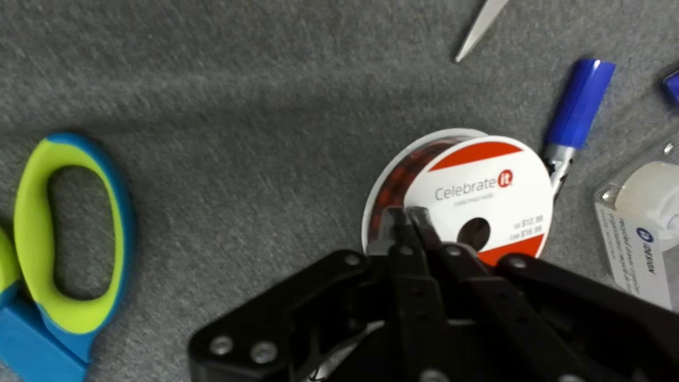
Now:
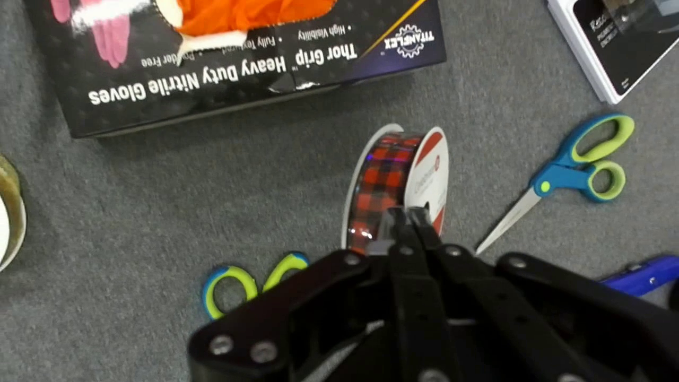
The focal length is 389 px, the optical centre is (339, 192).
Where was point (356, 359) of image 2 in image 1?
on the gripper
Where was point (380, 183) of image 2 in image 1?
moved
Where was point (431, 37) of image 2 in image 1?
out of view
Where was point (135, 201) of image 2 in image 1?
out of view
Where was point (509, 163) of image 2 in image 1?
out of view
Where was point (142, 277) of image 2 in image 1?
out of view
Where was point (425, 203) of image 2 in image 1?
moved
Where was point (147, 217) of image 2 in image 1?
out of view
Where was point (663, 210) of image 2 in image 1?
out of view
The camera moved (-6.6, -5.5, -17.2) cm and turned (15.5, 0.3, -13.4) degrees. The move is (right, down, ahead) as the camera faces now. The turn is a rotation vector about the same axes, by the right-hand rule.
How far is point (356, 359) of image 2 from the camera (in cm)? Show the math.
In image 1: it moves with the camera, so can't triangulate
Estimated depth ≈ 8.5 cm
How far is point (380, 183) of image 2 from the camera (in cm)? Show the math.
In image 1: it moved, so can't triangulate
Estimated depth ≈ 19.0 cm
